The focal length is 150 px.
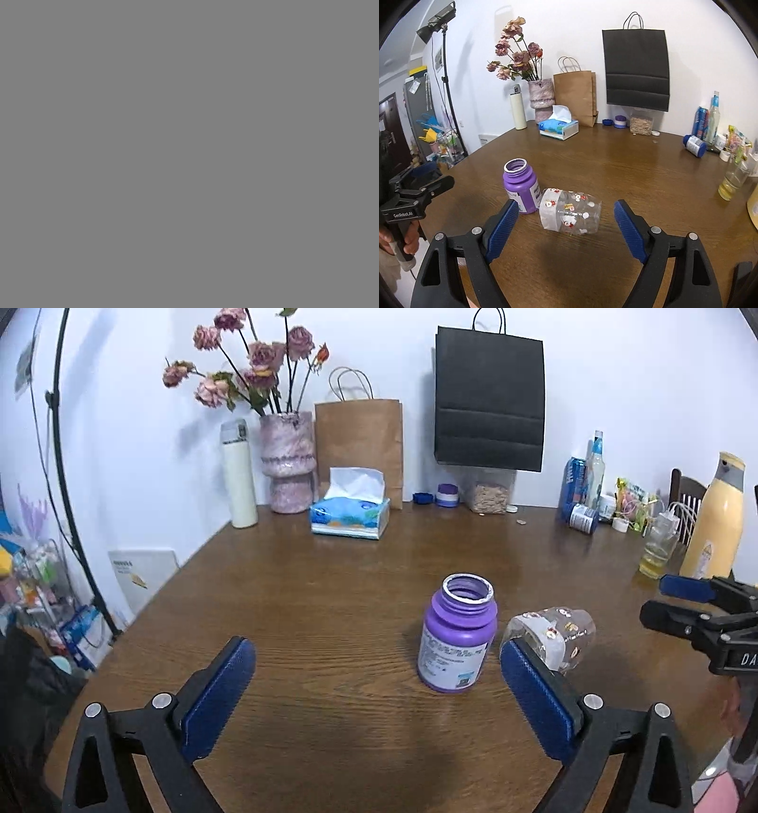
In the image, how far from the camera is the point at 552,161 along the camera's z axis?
434 mm

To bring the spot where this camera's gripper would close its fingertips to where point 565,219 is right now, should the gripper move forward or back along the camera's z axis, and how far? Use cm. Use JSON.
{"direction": "forward", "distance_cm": 7.1}

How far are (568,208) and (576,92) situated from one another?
1.892 ft

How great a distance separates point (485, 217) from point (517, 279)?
0.518 ft

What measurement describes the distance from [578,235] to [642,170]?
9.93 inches

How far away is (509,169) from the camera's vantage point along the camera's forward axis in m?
0.249

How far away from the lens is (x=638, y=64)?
0.395m

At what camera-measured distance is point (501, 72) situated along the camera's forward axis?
1.827 ft

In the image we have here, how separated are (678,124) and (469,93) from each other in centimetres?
163.2

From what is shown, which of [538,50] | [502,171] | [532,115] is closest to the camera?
[502,171]

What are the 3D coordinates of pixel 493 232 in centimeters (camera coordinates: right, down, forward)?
(-4.2, 4.1, 6.9)

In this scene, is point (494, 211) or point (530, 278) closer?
point (530, 278)

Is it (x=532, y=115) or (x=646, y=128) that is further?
(x=532, y=115)

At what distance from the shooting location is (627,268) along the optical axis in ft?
0.526

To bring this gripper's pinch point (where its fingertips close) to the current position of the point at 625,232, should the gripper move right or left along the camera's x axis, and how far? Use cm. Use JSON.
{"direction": "right", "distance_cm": 3.9}

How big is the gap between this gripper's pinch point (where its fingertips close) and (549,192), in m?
0.110

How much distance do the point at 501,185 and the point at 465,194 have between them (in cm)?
11.5

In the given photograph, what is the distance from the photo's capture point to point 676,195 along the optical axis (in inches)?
10.32

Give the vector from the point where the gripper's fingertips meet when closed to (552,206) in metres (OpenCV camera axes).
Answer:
(-0.021, 0.030, 0.078)

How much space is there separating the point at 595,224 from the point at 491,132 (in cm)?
126.8

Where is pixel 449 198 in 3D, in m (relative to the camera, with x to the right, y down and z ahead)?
(-0.339, 0.108, 0.311)

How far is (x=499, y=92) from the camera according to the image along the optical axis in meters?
0.903

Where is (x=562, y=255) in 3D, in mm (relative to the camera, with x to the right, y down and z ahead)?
(-5, 148, 195)

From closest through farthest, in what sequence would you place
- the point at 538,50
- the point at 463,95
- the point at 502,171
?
the point at 502,171, the point at 538,50, the point at 463,95

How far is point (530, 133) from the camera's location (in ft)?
2.166

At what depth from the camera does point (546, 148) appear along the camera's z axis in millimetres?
510

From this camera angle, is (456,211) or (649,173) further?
(649,173)
